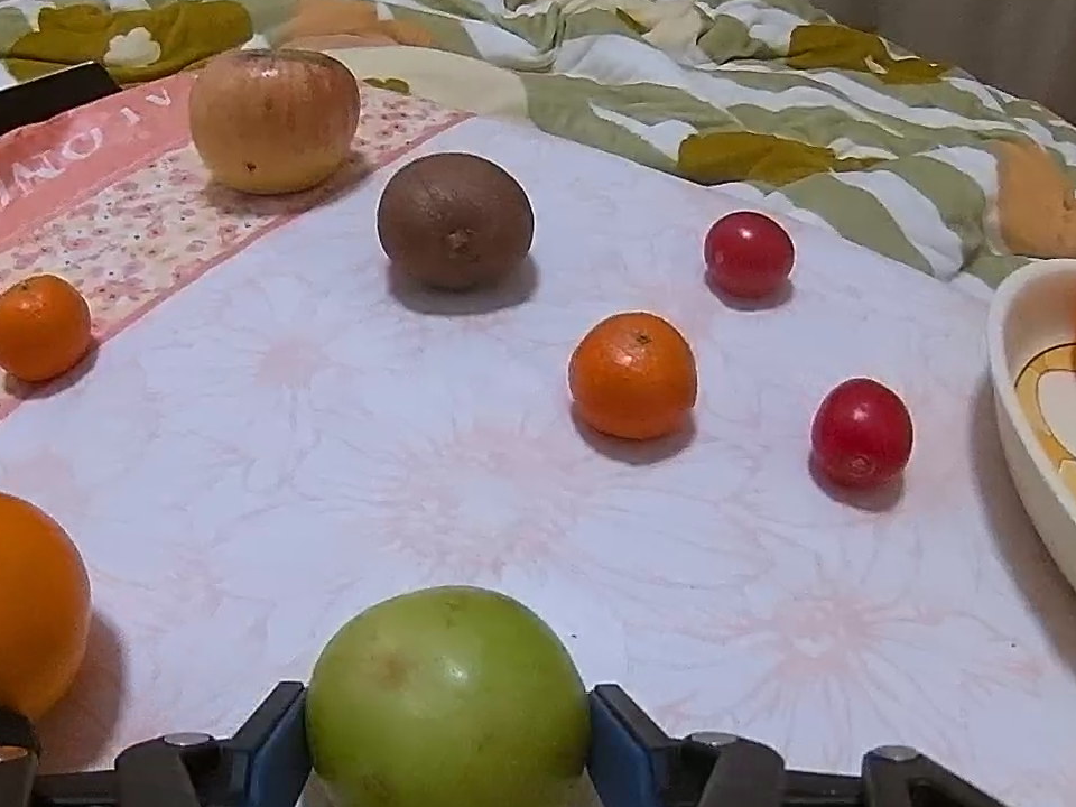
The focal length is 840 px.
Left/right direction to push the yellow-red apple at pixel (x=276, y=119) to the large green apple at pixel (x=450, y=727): right.
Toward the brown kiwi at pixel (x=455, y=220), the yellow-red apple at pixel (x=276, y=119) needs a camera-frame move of 0.069 m to the right, 0.059 m down and 0.040 m back.
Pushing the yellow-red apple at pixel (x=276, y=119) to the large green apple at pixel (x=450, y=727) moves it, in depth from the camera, closer
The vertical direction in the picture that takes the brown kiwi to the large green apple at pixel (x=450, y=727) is down.
